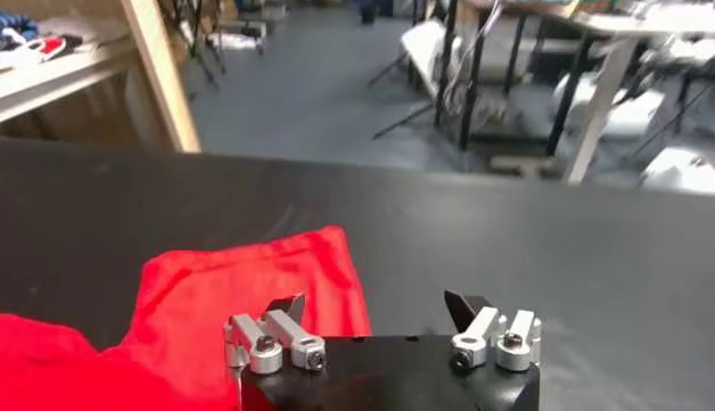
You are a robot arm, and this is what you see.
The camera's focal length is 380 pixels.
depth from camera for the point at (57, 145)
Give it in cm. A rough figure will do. 44 cm
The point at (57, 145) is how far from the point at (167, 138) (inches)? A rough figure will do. 22 in
